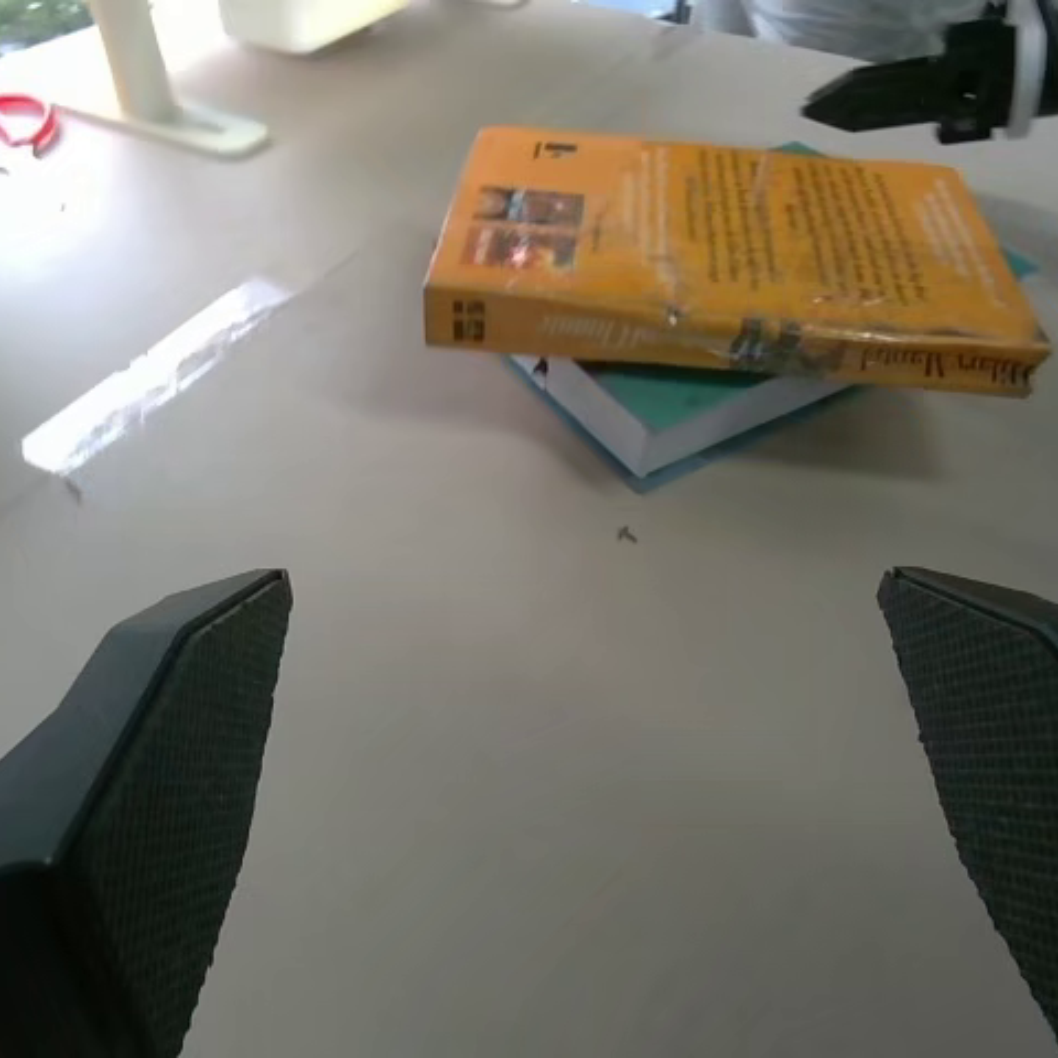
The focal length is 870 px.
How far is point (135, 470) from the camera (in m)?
0.306
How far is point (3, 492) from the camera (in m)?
0.298
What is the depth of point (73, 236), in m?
0.428
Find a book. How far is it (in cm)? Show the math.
Pixel: (585, 247)
Endpoints: (442, 234), (1017, 284)
Span in pixels = sqrt((1017 - 442)^2 + (284 - 234)^2) = 577 px
Real span ≈ 21.3 cm
Depth = focal length * real span / span in pixels = 870 * 21.3 / 577 = 32.1 cm
